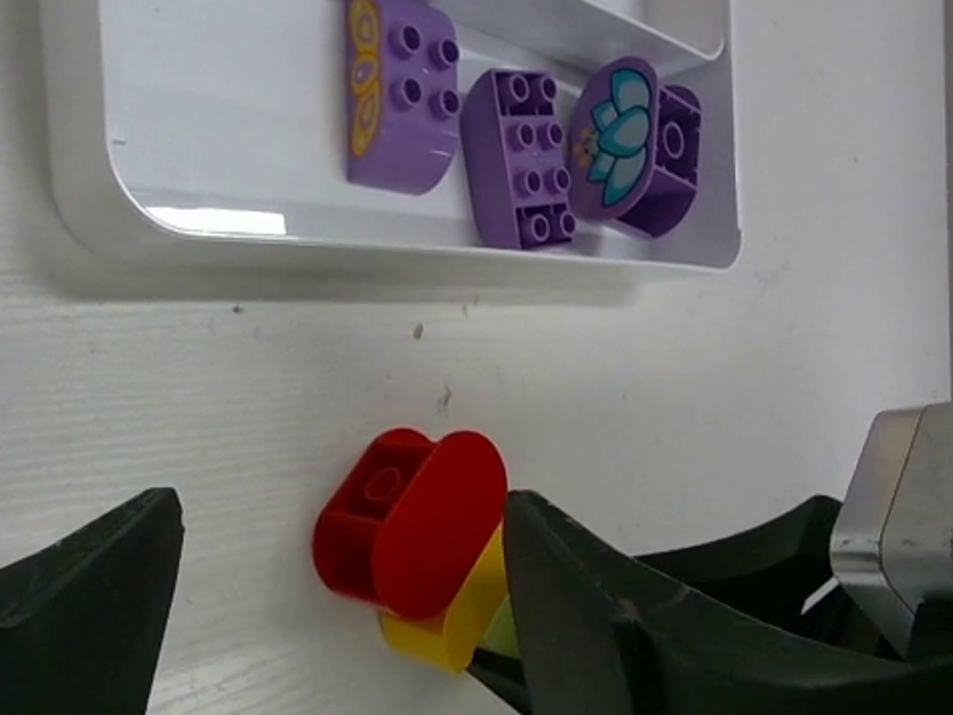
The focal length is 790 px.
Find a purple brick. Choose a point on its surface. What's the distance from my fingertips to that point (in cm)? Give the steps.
Where the fingertips would meet: pixel (352, 506), depth: about 14.9 cm
Purple brick: pixel (403, 51), depth: about 23.7 cm
Ahead = object depth - fingertip depth = 23.7 - 14.9 = 8.8 cm
Right of the fingertips: about 1.2 cm
Down from the fingertips: about -12.8 cm
Total distance = sqrt(ahead^2 + right^2 + down^2) = sqrt(8.8^2 + 1.2^2 + (-12.8)^2) = 15.6 cm
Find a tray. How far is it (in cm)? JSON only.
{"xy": [192, 41], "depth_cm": 21.9}
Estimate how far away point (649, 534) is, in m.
0.36
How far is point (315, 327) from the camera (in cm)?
24.9
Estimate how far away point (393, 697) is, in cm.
27.1
